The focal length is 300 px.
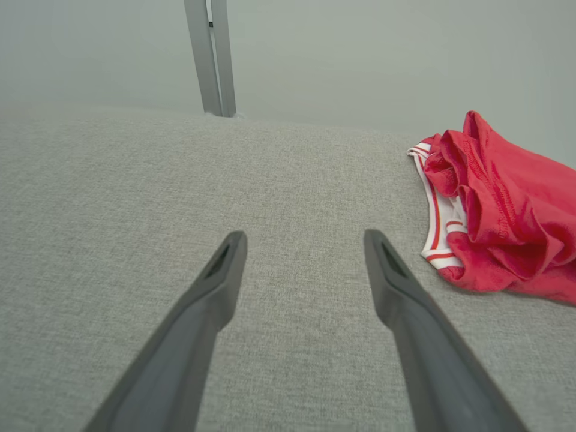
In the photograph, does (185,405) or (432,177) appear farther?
(432,177)

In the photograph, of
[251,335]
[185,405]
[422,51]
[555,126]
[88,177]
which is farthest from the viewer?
[555,126]

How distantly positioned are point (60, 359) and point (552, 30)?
2.571ft

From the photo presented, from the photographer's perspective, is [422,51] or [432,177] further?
[422,51]

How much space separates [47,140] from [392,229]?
13.81 inches

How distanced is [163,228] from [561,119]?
0.783 meters

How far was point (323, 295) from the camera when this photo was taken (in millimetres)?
179

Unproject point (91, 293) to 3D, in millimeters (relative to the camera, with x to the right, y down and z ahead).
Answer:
(-115, 45, 173)

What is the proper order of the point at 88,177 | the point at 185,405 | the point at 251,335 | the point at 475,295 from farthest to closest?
the point at 88,177, the point at 475,295, the point at 251,335, the point at 185,405

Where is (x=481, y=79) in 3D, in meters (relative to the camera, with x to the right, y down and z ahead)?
(0.377, -0.266, 0.560)

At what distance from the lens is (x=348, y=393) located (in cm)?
14.2

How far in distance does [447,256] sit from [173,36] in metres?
0.644

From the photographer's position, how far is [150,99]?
0.686 m

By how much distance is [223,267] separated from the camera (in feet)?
0.297

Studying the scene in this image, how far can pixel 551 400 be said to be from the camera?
14.1 centimetres

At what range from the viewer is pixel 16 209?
0.222 m

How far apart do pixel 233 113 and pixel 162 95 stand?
0.544 ft

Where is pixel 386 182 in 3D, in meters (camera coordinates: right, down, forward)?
(0.090, -0.030, 0.269)

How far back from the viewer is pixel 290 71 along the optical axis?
0.602 meters

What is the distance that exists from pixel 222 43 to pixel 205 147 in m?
0.397

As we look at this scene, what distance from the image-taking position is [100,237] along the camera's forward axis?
20.4cm

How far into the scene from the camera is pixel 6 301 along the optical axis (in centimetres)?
16.7

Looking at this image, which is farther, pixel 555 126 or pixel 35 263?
pixel 555 126
